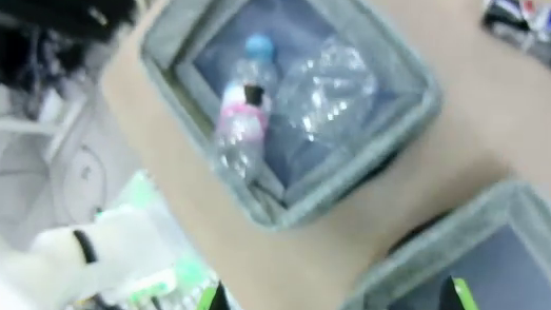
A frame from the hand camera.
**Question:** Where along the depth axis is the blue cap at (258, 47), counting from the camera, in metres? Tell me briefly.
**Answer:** The distance between the lens and the blue cap at (258, 47) is 0.41 metres.

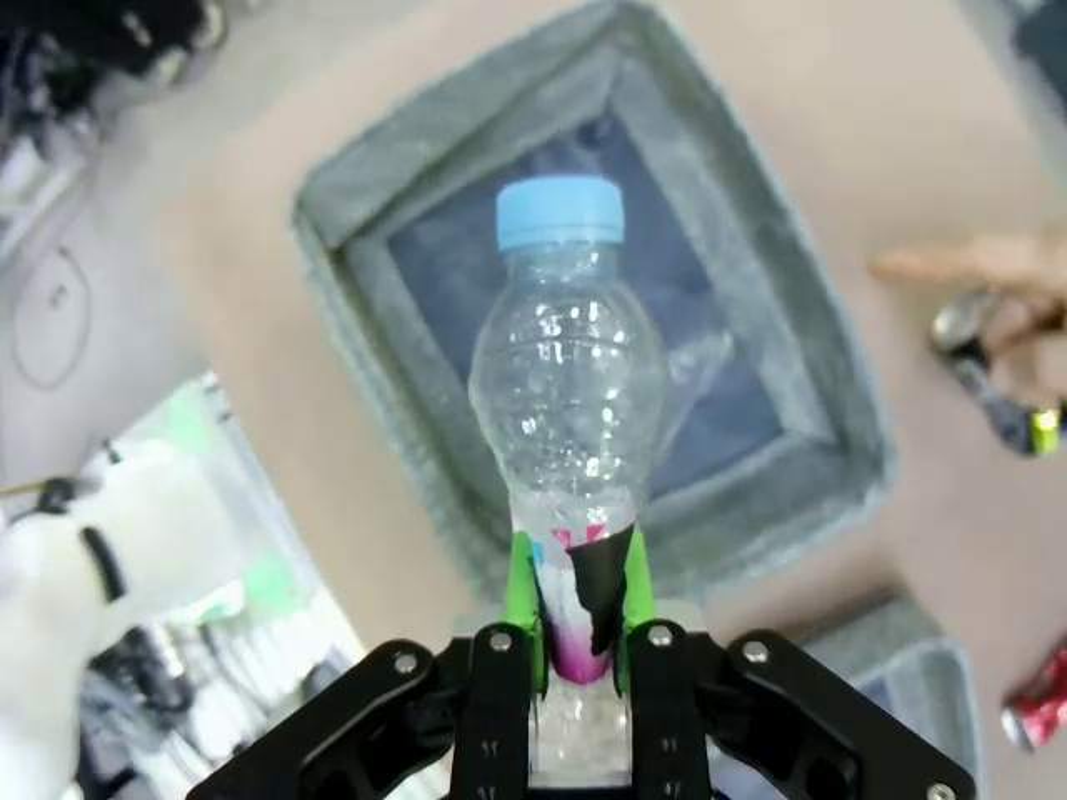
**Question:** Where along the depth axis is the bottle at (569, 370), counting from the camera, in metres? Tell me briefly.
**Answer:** The distance between the lens and the bottle at (569, 370) is 0.13 metres.

